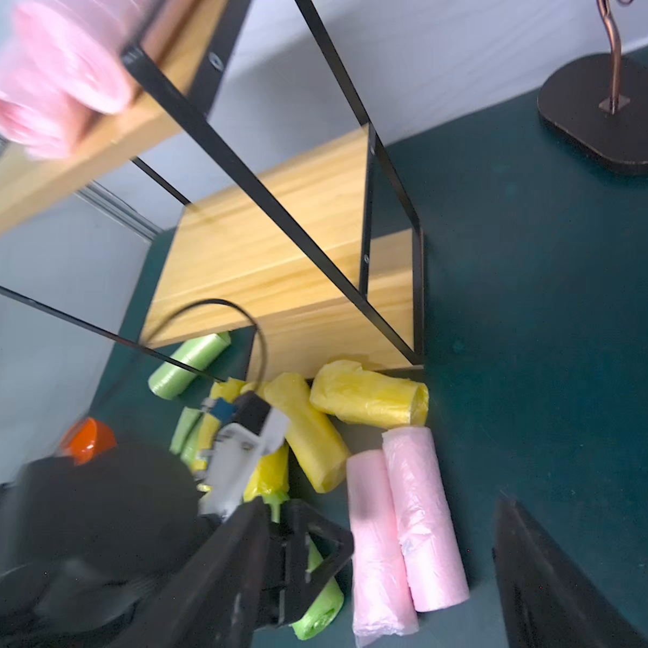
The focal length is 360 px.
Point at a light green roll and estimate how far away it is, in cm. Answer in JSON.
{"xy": [201, 349], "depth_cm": 59.1}
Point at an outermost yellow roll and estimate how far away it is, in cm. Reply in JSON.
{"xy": [356, 395], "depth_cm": 41.1}
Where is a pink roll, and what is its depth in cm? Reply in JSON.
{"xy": [438, 586], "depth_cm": 31.0}
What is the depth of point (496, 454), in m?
0.36
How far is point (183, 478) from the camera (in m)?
0.18
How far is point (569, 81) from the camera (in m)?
0.49
